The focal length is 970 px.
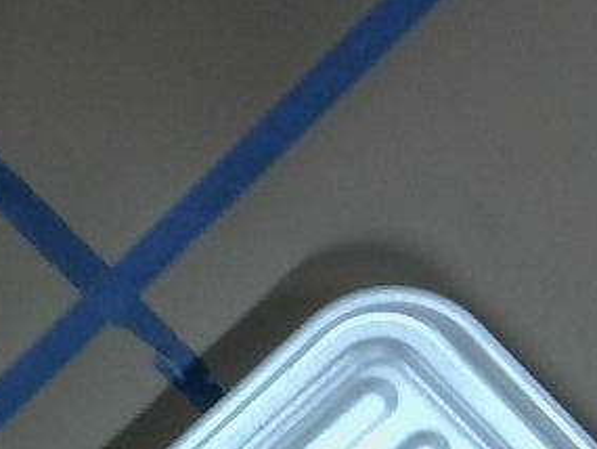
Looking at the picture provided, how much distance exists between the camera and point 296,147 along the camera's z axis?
0.795 ft

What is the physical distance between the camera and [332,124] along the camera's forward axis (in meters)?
0.24

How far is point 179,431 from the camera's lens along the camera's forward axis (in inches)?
9.64

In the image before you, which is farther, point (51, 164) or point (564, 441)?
point (564, 441)

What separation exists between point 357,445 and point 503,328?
0.156ft

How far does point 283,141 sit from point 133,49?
0.04m

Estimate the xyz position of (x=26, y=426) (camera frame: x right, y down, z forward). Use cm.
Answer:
(-7.0, 5.2, 24.3)

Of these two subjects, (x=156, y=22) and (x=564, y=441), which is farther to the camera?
(x=564, y=441)

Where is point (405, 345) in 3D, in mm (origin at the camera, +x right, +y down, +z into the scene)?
(27, 30, 249)

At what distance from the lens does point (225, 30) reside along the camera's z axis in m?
0.24

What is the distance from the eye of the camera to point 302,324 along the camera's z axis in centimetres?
24.5

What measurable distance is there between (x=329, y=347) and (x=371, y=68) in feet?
0.23

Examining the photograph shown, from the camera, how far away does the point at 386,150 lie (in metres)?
0.24

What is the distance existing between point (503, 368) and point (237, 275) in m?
0.07

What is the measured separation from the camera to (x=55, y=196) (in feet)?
0.78

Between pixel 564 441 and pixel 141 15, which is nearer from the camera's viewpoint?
pixel 141 15

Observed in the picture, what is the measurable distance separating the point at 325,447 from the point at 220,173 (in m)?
0.07

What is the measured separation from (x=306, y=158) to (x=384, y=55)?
3.0cm

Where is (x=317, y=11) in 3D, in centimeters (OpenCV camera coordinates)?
(0.4, -5.0, 23.9)

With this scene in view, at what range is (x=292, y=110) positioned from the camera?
24.1cm

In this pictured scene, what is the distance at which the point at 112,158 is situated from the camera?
0.24m
